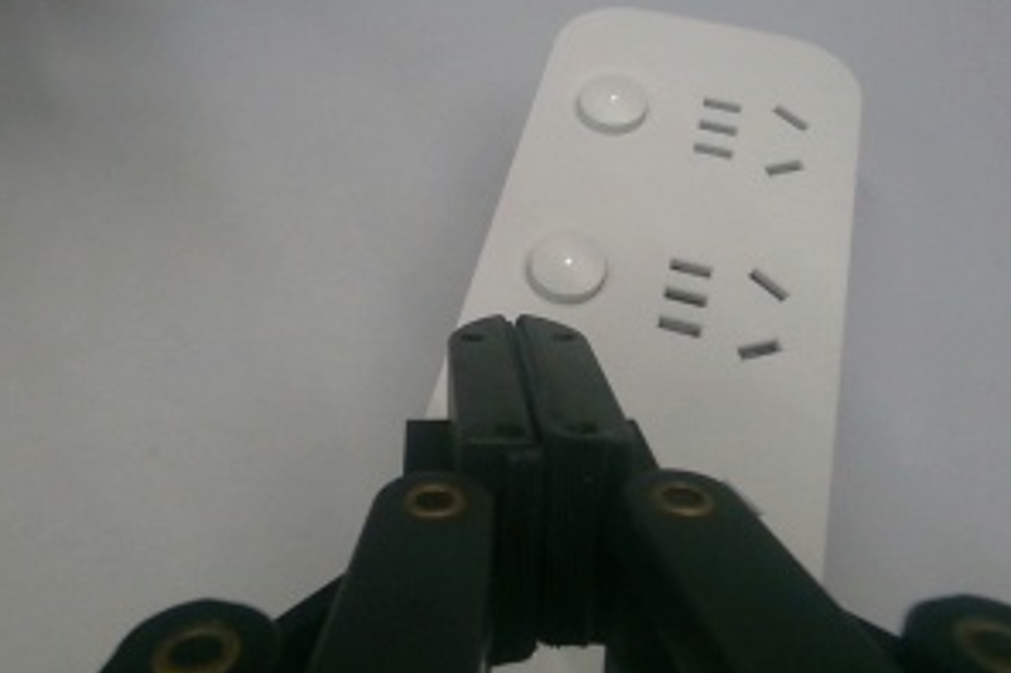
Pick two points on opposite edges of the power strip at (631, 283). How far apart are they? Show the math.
Actual size ≈ 6.7 cm
Edges: (476, 270), (840, 301)
Size in the image = sqrt((840 - 476)^2 + (301 - 270)^2) = 365 px
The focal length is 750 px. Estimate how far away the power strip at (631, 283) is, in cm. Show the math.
Distance = focal length * actual size / size in the image = 750 * 6.7 / 365 = 13.8 cm
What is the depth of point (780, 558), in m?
0.062
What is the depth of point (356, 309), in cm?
17.7
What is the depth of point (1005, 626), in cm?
5.5
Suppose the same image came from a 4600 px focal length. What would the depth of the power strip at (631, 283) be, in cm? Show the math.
Distance = focal length * actual size / size in the image = 4600 * 6.7 / 365 = 84.4 cm
